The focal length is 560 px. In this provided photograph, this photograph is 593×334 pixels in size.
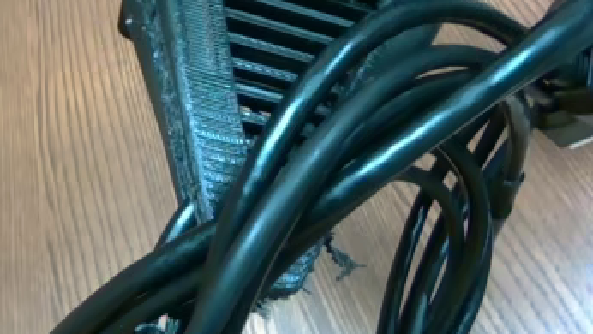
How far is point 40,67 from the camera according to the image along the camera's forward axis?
0.548 m

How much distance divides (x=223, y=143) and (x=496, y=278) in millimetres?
354

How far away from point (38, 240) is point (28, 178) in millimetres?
66

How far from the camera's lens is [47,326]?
1.382 feet

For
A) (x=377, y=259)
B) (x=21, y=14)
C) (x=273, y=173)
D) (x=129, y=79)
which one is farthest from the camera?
(x=21, y=14)

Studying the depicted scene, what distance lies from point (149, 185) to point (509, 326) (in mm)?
287

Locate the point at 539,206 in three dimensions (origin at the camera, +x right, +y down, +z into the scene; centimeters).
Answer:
(16.6, 2.7, 42.0)

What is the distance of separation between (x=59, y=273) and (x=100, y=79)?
19.7 cm

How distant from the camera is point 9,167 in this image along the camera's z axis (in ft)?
1.628

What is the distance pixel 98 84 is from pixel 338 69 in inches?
19.05

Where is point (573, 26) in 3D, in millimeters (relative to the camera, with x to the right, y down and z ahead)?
(43, -22, 95)

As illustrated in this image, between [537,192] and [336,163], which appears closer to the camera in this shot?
[336,163]

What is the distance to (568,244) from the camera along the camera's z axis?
16.01 inches

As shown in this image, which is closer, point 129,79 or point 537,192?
point 537,192

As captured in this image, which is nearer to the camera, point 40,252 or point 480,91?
point 480,91

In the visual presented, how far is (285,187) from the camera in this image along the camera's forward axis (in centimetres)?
8.3

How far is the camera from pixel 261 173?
85 mm

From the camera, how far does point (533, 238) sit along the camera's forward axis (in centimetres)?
41.1

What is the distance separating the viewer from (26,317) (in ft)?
1.399

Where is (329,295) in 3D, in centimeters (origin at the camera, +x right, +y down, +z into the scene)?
(2.2, 9.2, 40.8)

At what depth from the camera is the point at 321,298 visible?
1.341 feet

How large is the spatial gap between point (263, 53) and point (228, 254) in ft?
0.120

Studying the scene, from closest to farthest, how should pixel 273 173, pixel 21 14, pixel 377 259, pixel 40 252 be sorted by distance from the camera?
pixel 273 173 → pixel 377 259 → pixel 40 252 → pixel 21 14
